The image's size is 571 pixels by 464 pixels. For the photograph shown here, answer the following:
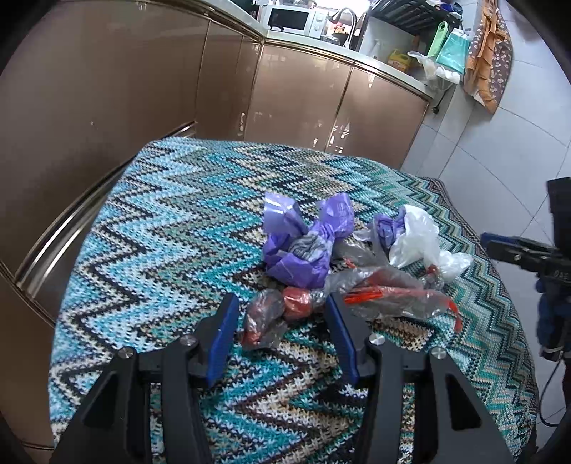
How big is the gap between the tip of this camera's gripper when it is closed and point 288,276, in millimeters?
15

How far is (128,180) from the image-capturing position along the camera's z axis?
0.648ft

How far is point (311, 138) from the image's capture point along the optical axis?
1077 mm

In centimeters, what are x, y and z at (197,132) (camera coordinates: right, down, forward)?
(-24.8, -31.3, 54.9)

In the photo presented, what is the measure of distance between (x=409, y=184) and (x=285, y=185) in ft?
0.945

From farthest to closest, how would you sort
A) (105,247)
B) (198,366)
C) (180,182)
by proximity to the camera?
(180,182) → (105,247) → (198,366)

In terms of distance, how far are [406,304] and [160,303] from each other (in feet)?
0.550

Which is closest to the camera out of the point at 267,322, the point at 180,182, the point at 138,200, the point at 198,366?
the point at 198,366

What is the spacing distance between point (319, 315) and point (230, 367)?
7.0 cm

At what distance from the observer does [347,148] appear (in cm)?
108.3

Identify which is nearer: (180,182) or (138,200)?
(138,200)

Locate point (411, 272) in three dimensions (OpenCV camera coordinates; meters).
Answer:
(0.135, 0.034, 0.199)

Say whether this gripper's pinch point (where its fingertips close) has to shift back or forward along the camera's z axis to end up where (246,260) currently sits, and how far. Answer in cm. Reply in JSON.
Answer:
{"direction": "forward", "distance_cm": 3.5}

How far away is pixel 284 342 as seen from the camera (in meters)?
0.127

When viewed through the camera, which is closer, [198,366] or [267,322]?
[198,366]

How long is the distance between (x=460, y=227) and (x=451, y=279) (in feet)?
0.723

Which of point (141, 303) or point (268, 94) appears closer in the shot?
point (141, 303)

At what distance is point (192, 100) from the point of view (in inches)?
17.63

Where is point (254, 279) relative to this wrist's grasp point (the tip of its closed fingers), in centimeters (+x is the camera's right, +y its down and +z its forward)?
(-2.0, -0.6, 2.5)

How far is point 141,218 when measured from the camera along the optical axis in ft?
0.544

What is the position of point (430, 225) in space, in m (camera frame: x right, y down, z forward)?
(0.157, -0.015, 0.195)

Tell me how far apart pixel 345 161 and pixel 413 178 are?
0.191m

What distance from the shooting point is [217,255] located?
0.162 m

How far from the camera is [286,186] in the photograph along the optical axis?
0.833 feet

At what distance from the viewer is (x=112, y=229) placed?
0.148 meters

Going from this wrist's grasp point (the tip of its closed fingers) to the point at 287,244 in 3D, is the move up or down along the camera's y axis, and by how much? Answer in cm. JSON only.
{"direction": "up", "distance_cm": 3.2}

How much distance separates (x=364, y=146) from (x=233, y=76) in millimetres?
762
